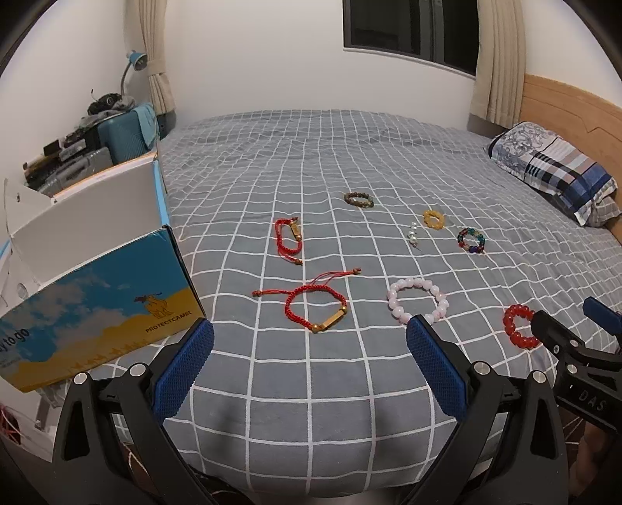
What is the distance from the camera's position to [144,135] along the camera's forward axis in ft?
2.862

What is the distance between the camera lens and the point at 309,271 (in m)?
0.288

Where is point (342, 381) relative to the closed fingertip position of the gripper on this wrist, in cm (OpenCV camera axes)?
(2.7, 6.8, 4.3)

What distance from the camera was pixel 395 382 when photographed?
0.168 metres

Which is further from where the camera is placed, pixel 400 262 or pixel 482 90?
pixel 482 90

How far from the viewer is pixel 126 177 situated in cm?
27.2

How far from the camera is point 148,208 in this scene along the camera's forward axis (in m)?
0.322

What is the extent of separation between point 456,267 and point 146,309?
0.367 meters

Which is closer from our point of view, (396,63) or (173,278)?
(173,278)

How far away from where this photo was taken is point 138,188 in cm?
29.4

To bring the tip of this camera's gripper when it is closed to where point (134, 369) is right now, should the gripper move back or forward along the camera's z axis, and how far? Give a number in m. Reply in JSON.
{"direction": "back", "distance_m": 0.069}

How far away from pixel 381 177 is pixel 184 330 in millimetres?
519

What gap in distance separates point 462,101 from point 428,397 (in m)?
1.517

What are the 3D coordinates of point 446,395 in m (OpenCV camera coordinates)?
(0.049, 0.051, 0.065)

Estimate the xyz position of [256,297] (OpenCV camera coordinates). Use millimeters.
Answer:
(-58, 46, 253)

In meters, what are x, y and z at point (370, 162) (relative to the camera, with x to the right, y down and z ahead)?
(0.180, -0.276, 0.655)

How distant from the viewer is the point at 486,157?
0.828 metres

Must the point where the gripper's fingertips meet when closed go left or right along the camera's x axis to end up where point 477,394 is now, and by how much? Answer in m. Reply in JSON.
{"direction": "right", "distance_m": 0.053}

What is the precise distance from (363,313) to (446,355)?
16.4 centimetres

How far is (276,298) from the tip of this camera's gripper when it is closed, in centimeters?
12.9

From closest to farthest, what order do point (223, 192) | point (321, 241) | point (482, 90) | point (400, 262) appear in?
point (400, 262)
point (321, 241)
point (223, 192)
point (482, 90)

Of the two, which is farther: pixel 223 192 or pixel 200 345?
pixel 223 192

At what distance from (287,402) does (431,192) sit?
496mm

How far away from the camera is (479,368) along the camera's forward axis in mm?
63

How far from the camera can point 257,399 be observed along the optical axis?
6.35 inches

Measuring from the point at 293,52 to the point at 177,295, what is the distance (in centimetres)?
126.3

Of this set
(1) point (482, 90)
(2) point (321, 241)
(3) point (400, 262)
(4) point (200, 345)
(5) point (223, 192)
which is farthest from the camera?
(1) point (482, 90)
